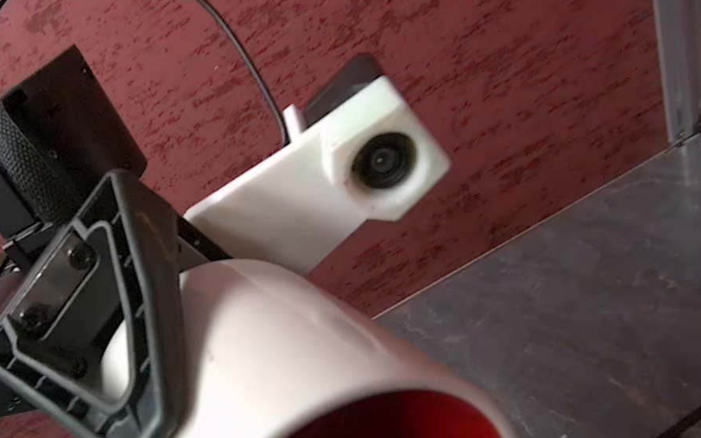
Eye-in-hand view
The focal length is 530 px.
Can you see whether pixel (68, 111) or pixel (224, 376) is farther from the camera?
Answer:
pixel (68, 111)
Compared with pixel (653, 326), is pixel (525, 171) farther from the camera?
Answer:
yep
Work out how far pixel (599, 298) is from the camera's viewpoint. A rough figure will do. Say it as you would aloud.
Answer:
fifty-eight centimetres
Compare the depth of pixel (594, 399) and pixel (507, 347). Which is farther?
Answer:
pixel (507, 347)
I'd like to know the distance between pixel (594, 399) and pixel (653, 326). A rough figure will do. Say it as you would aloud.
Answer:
nine centimetres
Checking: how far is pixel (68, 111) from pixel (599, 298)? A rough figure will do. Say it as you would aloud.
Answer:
fifty-two centimetres
